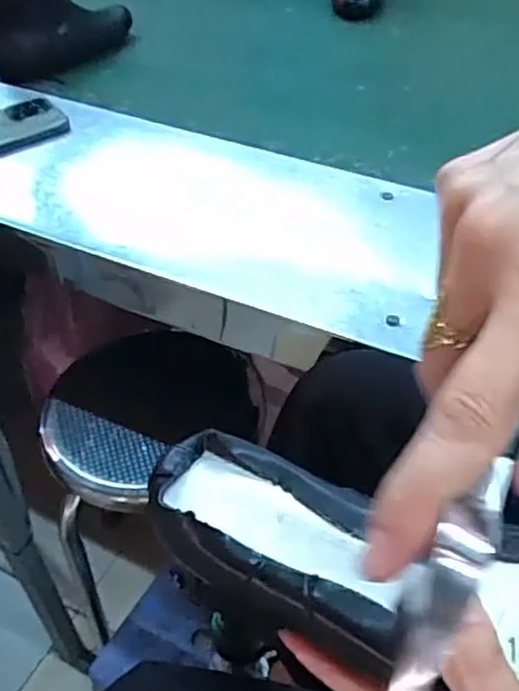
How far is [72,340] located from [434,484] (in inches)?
36.71

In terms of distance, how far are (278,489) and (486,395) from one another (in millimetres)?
156

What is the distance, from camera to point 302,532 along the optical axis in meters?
0.29

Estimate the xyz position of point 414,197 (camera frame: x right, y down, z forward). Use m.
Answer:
(0.153, -0.145, 0.675)

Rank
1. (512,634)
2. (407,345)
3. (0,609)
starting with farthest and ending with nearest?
1. (0,609)
2. (407,345)
3. (512,634)

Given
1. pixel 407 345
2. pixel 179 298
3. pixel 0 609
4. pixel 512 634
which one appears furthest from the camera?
pixel 0 609

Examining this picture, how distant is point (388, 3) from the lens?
113.2 centimetres

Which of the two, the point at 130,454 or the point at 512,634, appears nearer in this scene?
the point at 512,634

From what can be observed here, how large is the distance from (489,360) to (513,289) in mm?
19

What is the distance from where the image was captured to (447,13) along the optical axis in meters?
1.14

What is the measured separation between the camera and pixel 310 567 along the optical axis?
0.905ft

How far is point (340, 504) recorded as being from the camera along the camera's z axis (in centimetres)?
29.9

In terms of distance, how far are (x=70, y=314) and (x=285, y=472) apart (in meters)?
0.77

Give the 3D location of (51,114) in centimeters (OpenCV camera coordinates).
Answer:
(-24.1, -26.7, 80.5)

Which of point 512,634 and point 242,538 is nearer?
point 512,634

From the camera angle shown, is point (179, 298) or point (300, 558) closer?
point (300, 558)

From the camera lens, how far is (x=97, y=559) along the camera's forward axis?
1240 millimetres

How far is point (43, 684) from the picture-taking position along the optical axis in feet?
3.67

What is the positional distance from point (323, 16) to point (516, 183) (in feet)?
3.37

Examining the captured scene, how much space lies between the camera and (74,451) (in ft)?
2.72

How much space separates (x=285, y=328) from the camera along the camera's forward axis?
1.884 ft

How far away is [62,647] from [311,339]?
794mm

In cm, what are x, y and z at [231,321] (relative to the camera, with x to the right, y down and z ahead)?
(-2.4, -2.0, 59.0)
